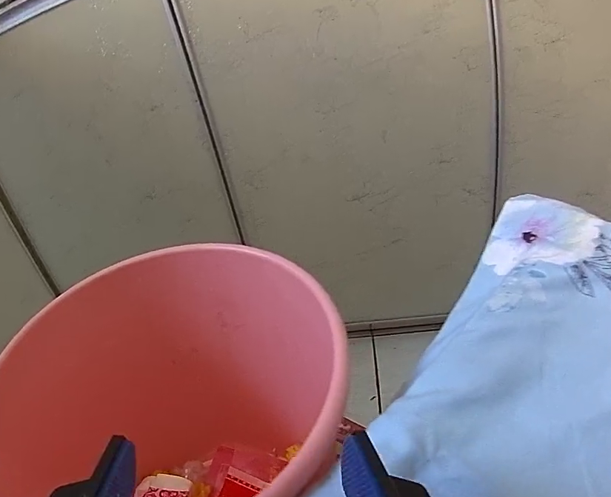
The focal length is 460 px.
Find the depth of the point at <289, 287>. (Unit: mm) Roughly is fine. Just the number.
275
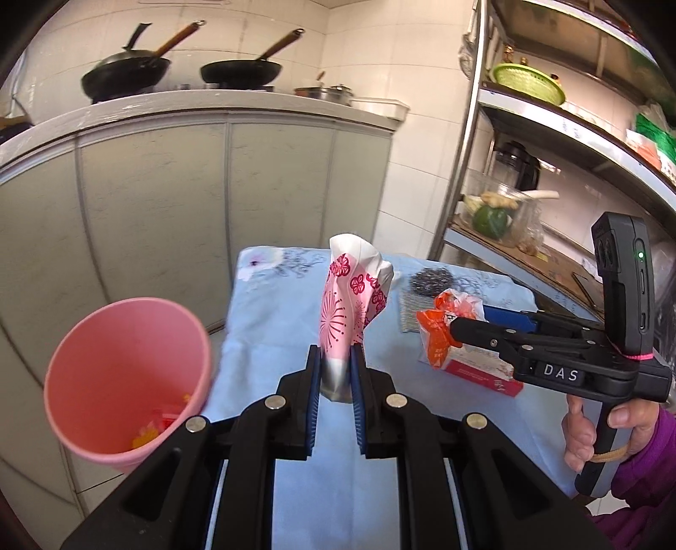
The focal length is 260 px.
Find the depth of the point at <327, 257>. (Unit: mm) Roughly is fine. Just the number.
426
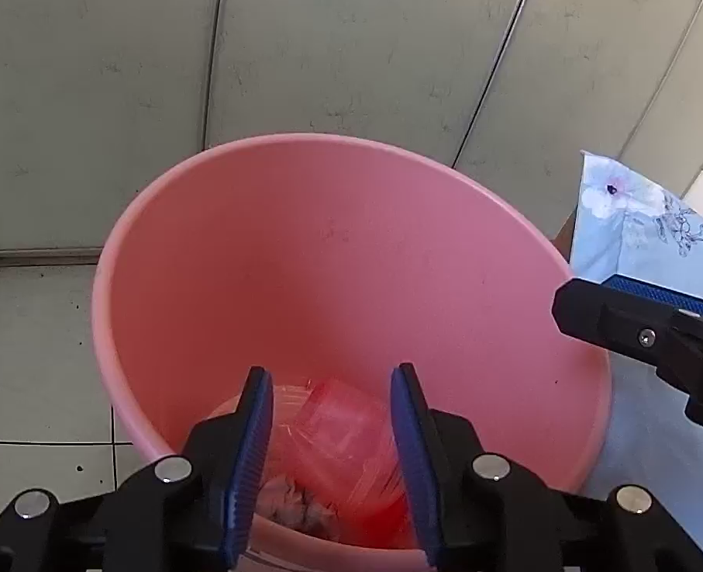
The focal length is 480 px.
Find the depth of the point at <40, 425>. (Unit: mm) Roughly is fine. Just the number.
540
